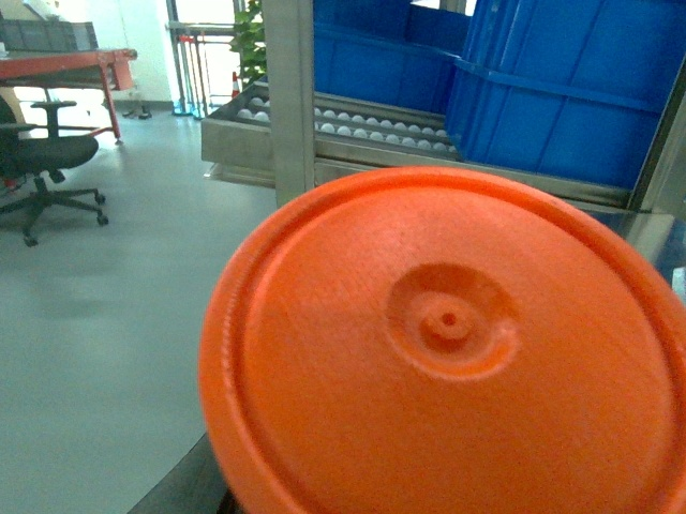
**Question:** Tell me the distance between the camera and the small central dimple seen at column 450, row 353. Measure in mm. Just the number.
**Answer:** 74

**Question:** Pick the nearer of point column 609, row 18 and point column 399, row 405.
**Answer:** point column 399, row 405

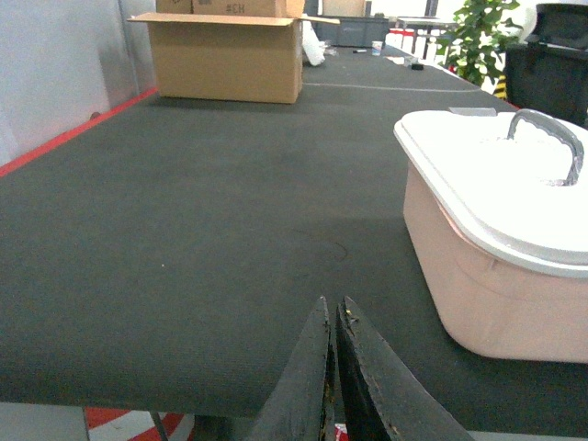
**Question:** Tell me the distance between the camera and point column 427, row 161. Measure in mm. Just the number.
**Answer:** 389

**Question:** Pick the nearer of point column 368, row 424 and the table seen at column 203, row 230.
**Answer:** point column 368, row 424

